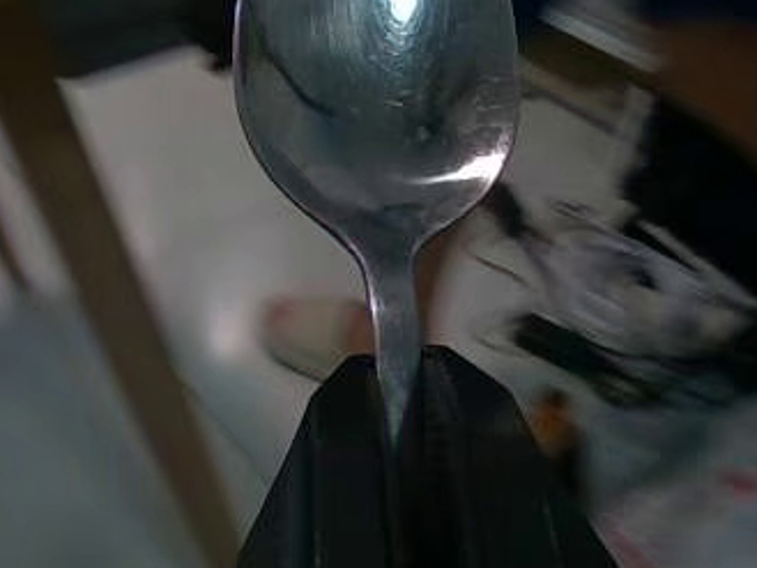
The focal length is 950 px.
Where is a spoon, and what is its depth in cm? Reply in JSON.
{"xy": [376, 37], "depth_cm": 12.3}
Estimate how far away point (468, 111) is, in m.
0.126
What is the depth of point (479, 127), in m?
0.126
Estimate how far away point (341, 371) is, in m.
0.098
